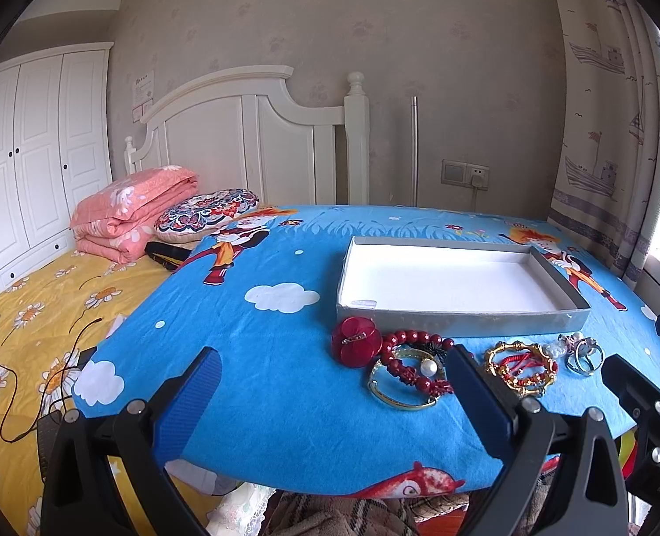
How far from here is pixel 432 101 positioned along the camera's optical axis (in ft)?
2.46

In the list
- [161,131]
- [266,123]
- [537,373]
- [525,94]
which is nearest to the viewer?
[537,373]

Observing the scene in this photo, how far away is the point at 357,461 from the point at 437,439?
0.06 m

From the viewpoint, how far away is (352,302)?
0.29 meters

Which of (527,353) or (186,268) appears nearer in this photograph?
(527,353)

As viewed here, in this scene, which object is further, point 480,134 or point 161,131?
point 161,131

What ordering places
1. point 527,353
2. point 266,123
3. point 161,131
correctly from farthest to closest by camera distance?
point 161,131, point 266,123, point 527,353

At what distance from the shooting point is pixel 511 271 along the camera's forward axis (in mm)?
332

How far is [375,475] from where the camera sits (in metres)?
0.13

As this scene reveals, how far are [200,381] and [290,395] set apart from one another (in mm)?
118

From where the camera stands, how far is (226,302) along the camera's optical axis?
30.3 cm

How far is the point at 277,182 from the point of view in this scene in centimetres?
104.2

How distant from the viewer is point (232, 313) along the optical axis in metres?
0.28

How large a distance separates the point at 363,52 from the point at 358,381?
1.02m

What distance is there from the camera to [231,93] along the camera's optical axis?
91.8cm

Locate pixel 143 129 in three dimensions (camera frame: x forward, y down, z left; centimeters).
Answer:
(123.4, -87.2, 116.4)

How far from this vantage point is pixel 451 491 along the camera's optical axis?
11.1 cm

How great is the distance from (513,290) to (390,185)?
72.5cm

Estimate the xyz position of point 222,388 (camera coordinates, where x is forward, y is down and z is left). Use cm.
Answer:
(19.4, 9.8, 8.9)

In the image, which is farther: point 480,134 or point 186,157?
point 186,157

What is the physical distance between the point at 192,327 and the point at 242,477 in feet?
0.58

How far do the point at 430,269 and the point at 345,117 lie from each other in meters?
0.71

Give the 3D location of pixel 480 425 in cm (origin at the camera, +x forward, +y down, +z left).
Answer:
(7.0, 5.3, -5.0)
